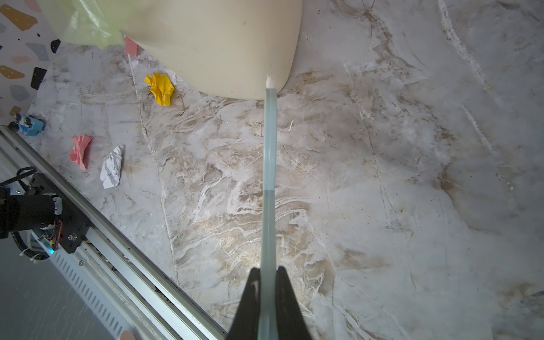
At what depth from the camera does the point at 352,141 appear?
27.5 cm

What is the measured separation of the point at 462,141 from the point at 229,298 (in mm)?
381

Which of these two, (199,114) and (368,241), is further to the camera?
(199,114)

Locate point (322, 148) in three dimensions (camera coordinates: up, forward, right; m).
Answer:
(0.029, 0.284, 0.082)

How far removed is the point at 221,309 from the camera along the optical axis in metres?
0.296

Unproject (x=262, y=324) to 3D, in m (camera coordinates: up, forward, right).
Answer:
(-0.047, 0.062, -0.002)

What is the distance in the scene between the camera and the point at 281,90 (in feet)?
1.020

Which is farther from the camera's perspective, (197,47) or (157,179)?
(157,179)

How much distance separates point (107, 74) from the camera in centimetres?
41.9

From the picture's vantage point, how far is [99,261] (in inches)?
14.43

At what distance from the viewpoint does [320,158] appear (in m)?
0.284

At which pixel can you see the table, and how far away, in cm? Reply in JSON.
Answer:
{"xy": [382, 176], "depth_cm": 26.0}

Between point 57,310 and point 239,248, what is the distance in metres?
0.405

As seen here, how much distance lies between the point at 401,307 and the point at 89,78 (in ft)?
2.293

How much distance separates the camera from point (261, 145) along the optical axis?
12.17 inches

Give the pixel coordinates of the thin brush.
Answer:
[269, 176]

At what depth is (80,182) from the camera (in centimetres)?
40.4

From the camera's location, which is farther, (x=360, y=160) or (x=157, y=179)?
(x=157, y=179)

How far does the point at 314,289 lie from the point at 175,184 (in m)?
0.276
